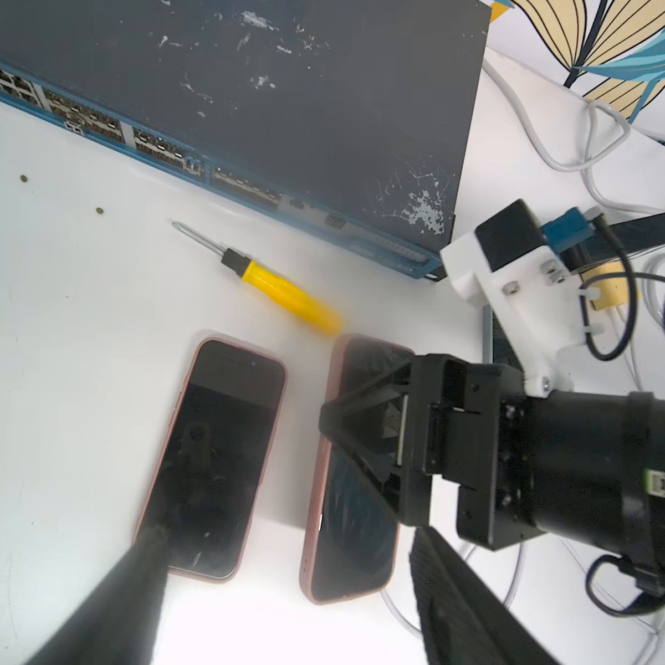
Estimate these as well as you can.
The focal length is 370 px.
> Give me the width of the phone at (209, 474), please. In millimeters, please. Reply in plain English.
The true width of the phone at (209, 474) is 71 millimetres.
> In this image, which is closer: the yellow-handled screwdriver or the phone at (209, 474)? Reply in plain English.
Depth-wise, of the yellow-handled screwdriver and the phone at (209, 474), the nearer is the phone.
